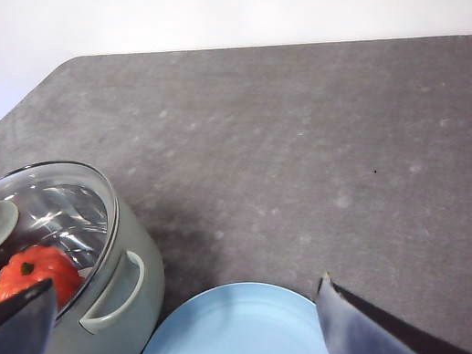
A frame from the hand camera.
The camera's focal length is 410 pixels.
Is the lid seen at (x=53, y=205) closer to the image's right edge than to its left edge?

No.

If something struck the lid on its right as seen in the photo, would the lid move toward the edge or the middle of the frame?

The edge.

